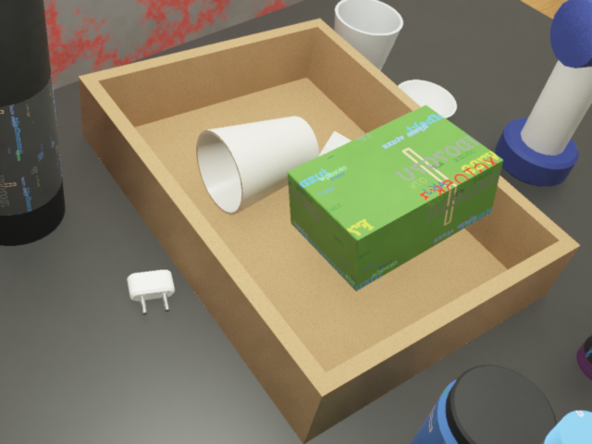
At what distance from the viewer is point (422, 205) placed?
56.9 cm

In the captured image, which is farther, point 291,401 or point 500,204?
point 500,204

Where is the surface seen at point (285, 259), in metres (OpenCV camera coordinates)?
(-0.010, 0.035, 0.659)

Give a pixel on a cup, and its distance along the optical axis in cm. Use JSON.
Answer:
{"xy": [253, 160], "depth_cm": 63.8}

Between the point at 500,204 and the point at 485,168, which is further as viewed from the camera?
the point at 500,204

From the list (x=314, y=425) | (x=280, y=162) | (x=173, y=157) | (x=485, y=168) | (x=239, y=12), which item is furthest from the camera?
(x=239, y=12)

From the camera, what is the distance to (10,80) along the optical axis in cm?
50.2

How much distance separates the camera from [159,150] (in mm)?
733

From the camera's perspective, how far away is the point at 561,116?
749 millimetres

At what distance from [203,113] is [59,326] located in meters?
0.312

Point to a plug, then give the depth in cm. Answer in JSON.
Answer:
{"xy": [151, 288], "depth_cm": 59.8}

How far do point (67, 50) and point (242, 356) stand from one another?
67.9 cm

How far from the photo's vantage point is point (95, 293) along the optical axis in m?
0.601

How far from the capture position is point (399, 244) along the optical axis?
58.5cm

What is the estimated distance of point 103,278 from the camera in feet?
2.012

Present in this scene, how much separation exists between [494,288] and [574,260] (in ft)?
0.638

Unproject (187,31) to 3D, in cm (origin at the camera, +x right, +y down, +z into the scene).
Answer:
(-19.0, -33.2, 121.9)

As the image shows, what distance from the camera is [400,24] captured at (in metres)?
0.824

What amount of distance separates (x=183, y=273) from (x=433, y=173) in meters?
0.237
